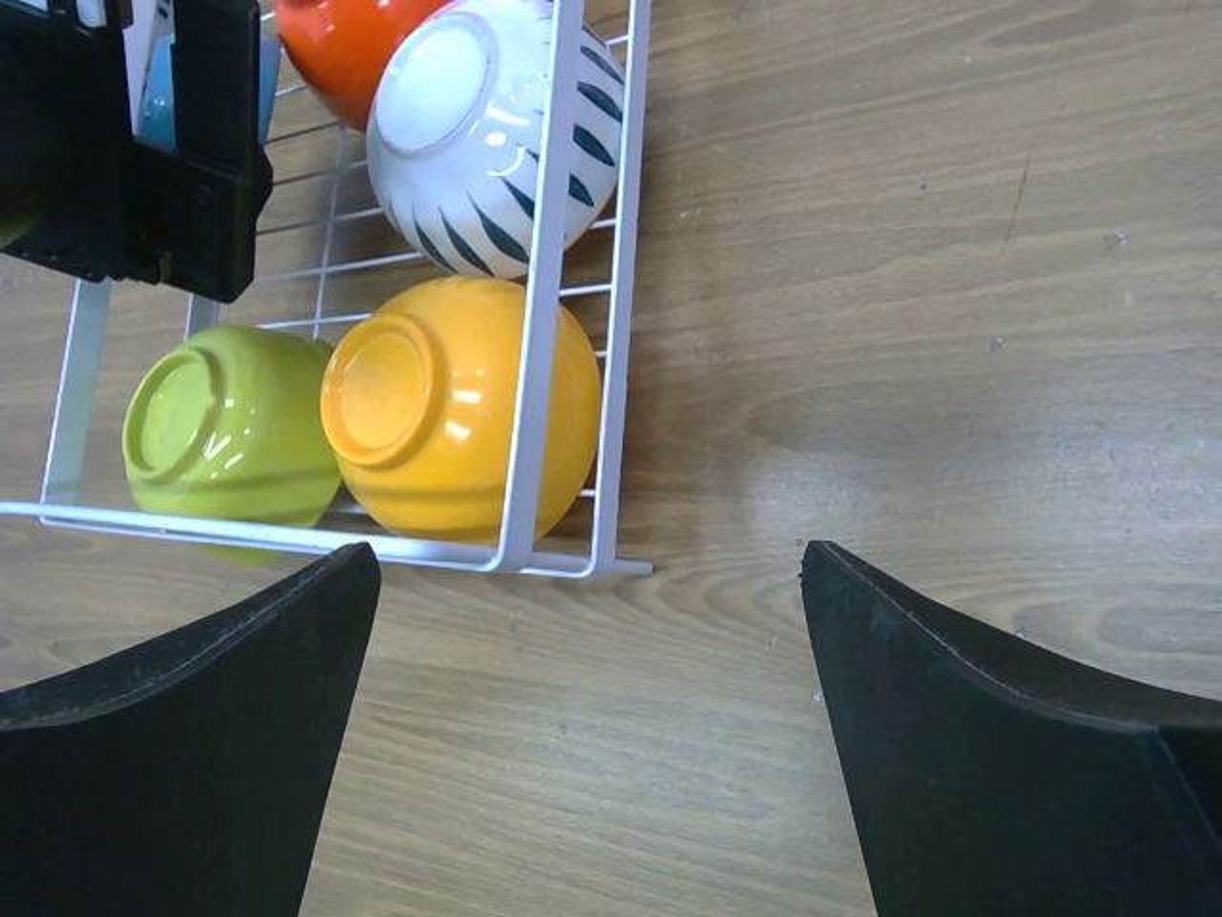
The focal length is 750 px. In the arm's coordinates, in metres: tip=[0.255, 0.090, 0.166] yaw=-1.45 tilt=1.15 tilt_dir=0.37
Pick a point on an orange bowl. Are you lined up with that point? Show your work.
Orange bowl: at (340, 42)
Going straight down, the gripper lands at: (796, 588)
Offset right in the image ≈ -0.154 m
Offset up in the image ≈ 0.231 m
Image right, in the arm's axes = (cos(yaw), sin(yaw)) = (cos(-1.45), sin(-1.45)) = (0.121, -0.993)
Image up, in the arm's axes = (-sin(yaw), cos(yaw)) = (0.993, 0.121)
Move = offset right × image right + offset up × image up = -0.154 × (0.121, -0.993) + 0.231 × (0.993, 0.121) = (0.211, 0.181) m
Goal = tip + move = (0.255, 0.090) + (0.211, 0.181) = (0.466, 0.271) m
Distance to move = √(0.211² + 0.181²) = 0.278 m
Lined up (within 0.02 m)? 0.278 ≥ 0.02, so no
